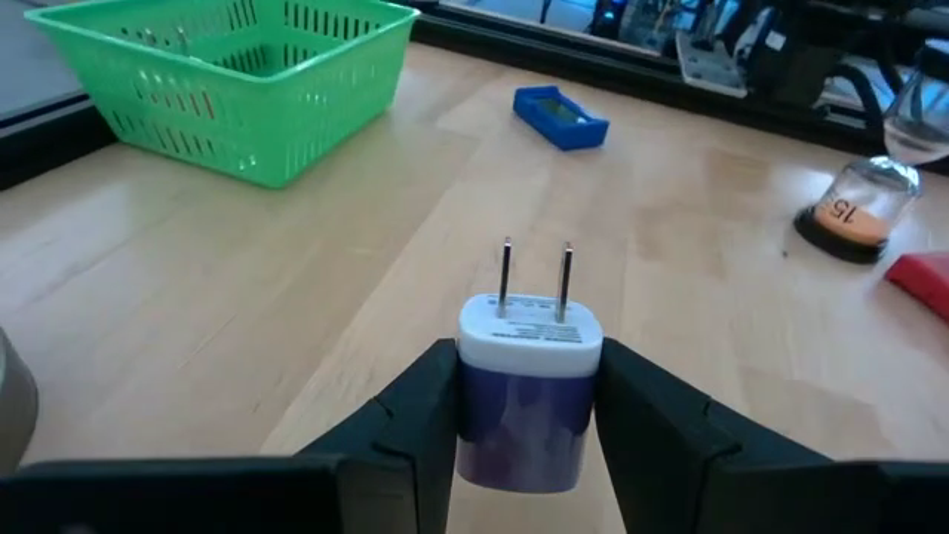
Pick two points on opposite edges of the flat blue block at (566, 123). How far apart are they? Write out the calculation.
Physical span ~ 7.0 cm
Edge pixels: (516, 89), (600, 146)
Span in the image = sqrt((600 - 516)**2 + (146 - 89)**2) = 102 px
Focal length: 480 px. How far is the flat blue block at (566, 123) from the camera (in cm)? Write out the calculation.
Distance from the camera = focal length * physical span / span in the image = 480 * 7.0 / 102 = 32.9 cm
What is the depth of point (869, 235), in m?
0.24
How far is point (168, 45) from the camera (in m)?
0.24
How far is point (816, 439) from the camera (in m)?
0.16
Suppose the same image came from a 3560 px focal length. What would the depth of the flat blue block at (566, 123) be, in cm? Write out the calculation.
Distance from the camera = focal length * physical span / span in the image = 3560 * 7.0 / 102 = 244.3 cm
